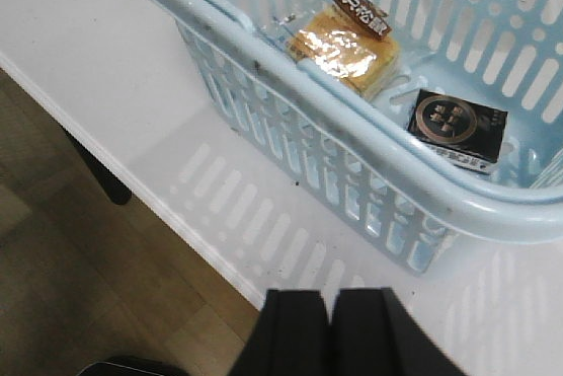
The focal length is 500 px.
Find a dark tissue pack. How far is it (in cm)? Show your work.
Pixel: (462, 130)
Endpoints: (411, 118), (500, 144)
Size in pixels = √((500 - 411)² + (144 - 118)²) = 93 px
Physical size ≈ 7.1 cm
Distance from the camera = focal length × physical size / size in pixels = 500 × 7.1 / 93 = 38.2 cm
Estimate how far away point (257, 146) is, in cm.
41.2
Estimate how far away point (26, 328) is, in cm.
108.1
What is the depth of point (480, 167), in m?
0.394
